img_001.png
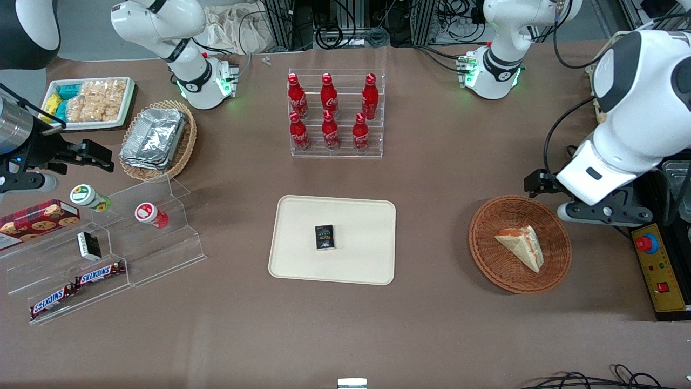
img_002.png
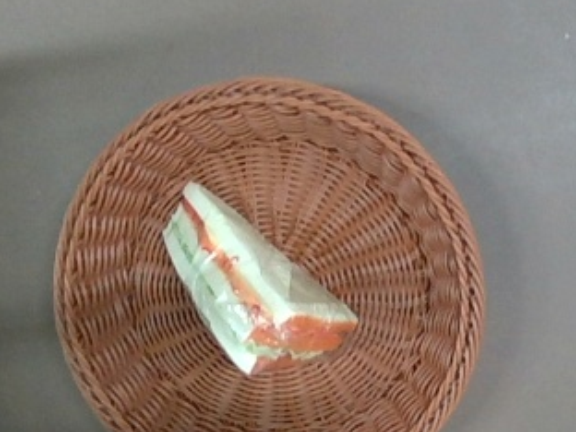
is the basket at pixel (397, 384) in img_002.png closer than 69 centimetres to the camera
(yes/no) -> Yes
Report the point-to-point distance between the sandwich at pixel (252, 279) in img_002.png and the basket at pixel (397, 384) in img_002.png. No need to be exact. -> 13 centimetres
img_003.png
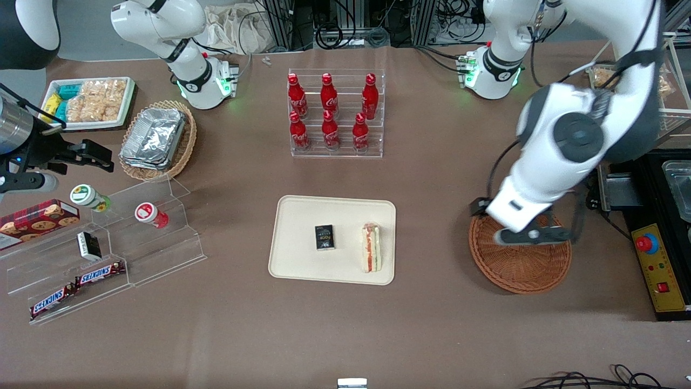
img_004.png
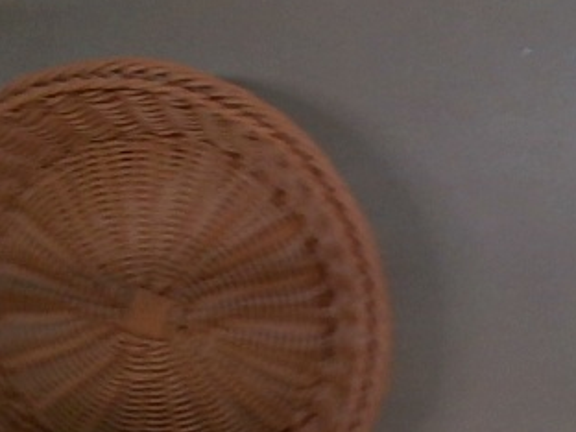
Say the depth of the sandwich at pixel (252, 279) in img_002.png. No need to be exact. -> 49 centimetres
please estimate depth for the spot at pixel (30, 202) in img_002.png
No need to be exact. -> 58 centimetres
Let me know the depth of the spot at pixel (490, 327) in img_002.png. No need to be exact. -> 52 centimetres
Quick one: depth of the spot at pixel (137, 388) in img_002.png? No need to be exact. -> 53 centimetres
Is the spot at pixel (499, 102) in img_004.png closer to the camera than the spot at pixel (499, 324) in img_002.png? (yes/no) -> Yes
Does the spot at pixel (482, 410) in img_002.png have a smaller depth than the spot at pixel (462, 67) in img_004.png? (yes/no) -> No
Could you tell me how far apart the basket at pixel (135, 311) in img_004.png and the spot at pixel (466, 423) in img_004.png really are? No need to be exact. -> 22 centimetres
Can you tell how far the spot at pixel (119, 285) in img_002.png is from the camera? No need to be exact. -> 54 centimetres
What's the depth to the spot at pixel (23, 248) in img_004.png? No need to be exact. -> 47 centimetres
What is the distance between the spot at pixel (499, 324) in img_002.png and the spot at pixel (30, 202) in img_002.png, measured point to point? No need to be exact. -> 37 centimetres
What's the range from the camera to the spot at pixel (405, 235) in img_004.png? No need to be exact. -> 44 centimetres
